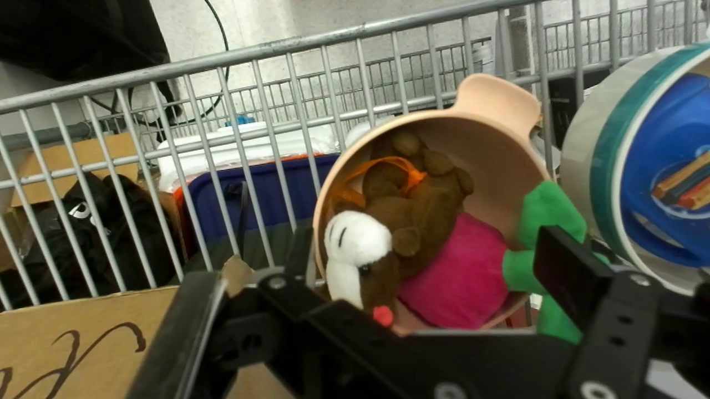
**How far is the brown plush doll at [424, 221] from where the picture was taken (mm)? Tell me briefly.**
Roughly 178 mm.

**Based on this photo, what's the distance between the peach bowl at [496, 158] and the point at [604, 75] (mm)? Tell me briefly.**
Roughly 99 mm.

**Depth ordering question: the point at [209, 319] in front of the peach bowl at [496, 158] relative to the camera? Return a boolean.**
True

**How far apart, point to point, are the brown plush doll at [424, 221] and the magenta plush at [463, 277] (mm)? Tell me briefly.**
Roughly 41 mm in a straight line.

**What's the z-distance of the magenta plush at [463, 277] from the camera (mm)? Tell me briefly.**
Somewhere near 198 mm.

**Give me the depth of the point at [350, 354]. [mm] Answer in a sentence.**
The camera is 83 mm from the point at [350, 354].

